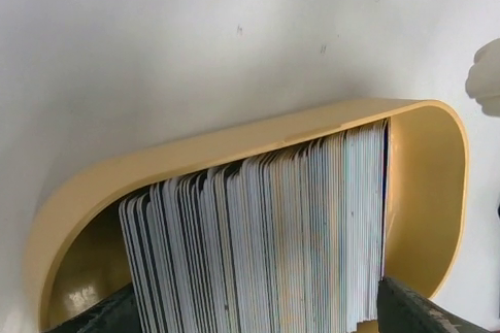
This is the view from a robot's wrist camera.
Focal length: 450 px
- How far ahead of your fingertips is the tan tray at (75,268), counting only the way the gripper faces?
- 0.008 metres in the pointing direction.
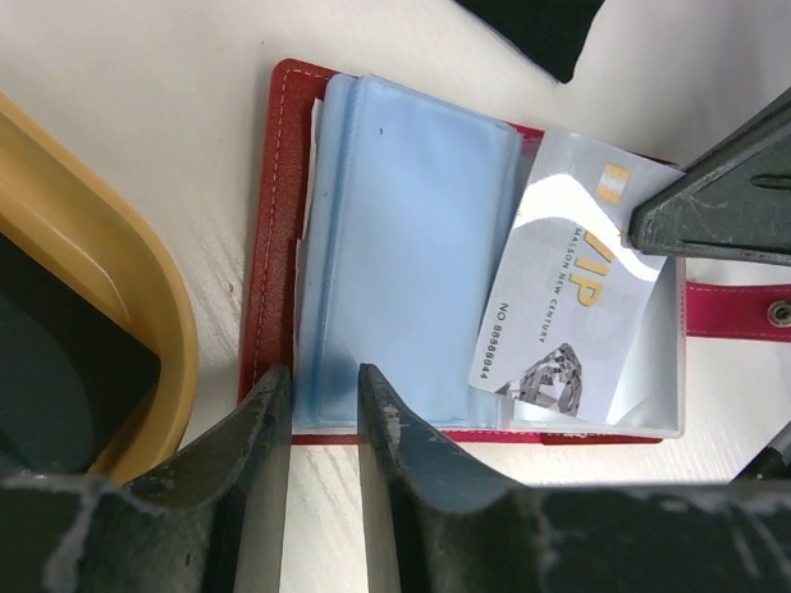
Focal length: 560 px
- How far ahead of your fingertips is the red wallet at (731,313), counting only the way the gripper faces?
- 0.044 metres in the pointing direction.
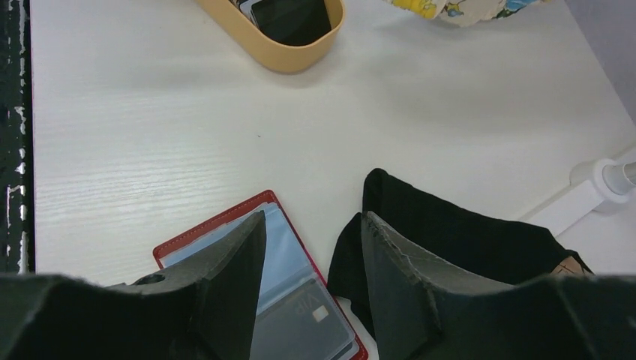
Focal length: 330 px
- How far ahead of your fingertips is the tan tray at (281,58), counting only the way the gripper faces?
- 0.194 metres in the pointing direction.
